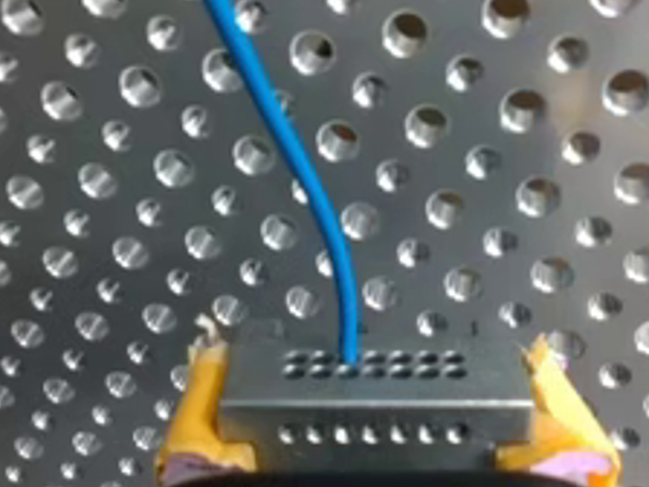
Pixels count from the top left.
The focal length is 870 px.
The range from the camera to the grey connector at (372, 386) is 11.7 cm.
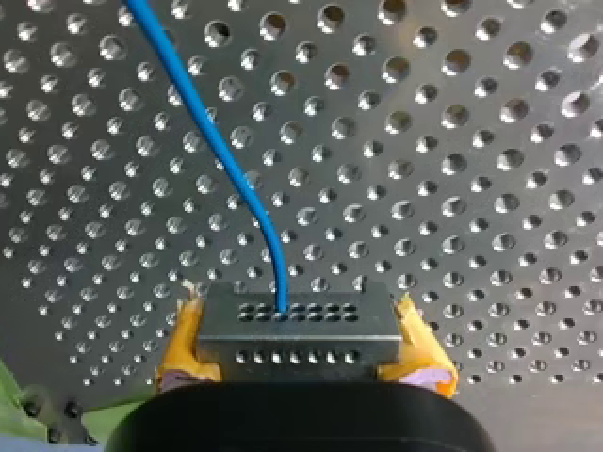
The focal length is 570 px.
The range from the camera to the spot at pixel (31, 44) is 21.0 cm.
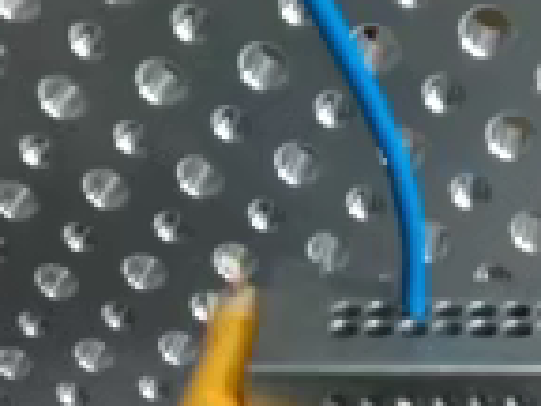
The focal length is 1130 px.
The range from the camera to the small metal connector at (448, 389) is 11.3 cm.
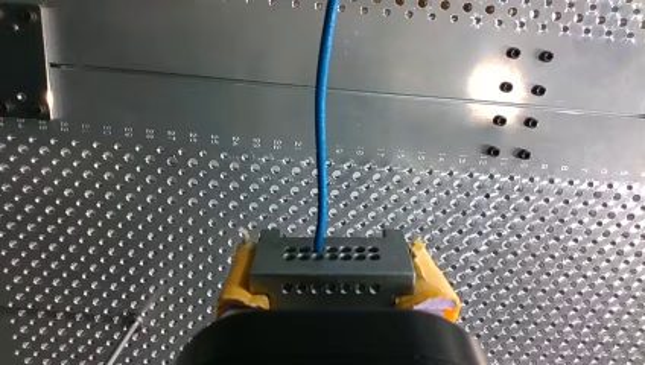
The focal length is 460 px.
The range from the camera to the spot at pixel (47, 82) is 41.6 cm.
